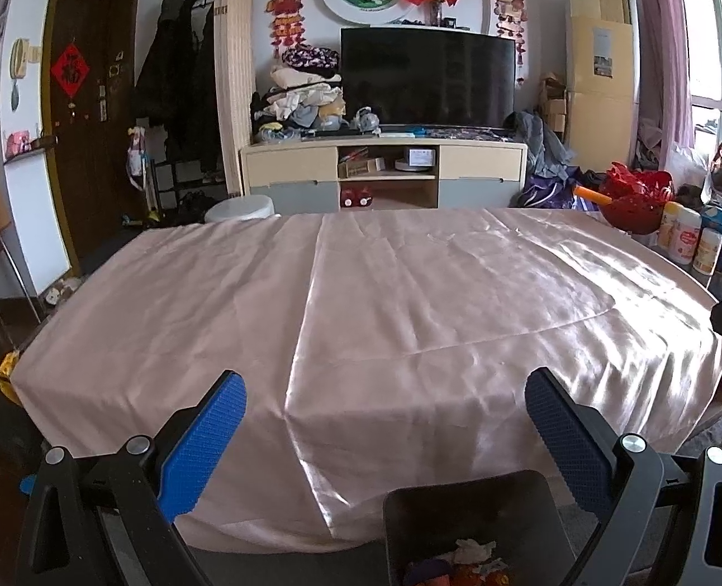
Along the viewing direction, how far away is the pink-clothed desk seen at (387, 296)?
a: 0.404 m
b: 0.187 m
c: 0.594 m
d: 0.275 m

a

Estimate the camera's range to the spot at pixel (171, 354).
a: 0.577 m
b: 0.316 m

b

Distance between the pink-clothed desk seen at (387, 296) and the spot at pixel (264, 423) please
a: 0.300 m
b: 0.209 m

b

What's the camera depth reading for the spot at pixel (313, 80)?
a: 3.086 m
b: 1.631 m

b

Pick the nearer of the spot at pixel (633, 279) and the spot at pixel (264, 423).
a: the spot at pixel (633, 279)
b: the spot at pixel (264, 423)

b

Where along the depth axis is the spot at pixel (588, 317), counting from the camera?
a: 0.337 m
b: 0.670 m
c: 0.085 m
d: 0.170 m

a

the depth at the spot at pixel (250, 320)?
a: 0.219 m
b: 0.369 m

b

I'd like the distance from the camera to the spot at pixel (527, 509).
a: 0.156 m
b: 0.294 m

b

